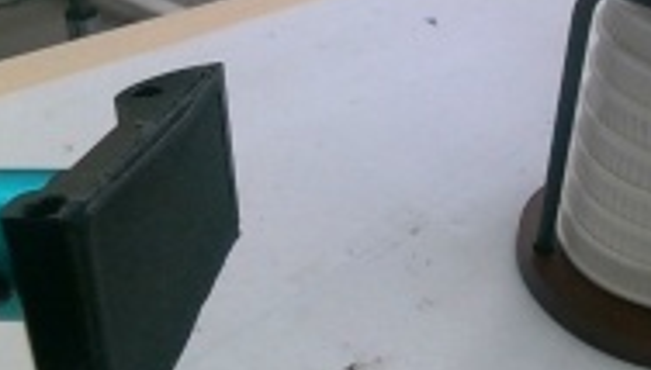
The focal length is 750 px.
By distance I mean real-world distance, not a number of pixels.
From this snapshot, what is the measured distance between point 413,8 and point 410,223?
0.225 meters

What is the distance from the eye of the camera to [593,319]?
0.260 m

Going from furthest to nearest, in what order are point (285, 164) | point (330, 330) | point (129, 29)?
point (129, 29), point (285, 164), point (330, 330)

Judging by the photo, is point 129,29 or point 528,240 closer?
point 528,240

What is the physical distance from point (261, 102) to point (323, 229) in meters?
0.108

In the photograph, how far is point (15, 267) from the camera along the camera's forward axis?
73 millimetres

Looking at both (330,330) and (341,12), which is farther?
(341,12)

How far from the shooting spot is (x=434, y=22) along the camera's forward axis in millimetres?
481

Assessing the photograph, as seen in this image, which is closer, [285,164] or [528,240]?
[528,240]

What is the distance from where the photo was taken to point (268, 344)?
10.59 inches

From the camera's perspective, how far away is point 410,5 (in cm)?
50.1

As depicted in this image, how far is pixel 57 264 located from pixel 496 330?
220 mm

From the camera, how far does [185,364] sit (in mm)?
263

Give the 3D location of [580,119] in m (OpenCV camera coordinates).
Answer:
(0.089, -0.023, 0.254)

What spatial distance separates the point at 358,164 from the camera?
0.353 meters

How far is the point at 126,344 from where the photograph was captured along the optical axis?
7.8cm

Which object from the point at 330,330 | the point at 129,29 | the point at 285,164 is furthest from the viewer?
the point at 129,29

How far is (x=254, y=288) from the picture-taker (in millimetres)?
290

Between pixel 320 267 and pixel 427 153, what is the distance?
0.301 ft

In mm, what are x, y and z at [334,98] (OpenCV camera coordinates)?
(6, -46, 401)

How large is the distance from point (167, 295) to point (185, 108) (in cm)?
2.1

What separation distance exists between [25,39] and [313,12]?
1.573 metres

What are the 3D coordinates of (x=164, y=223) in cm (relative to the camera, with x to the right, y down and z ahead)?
(-1.7, 0.4, 8.5)
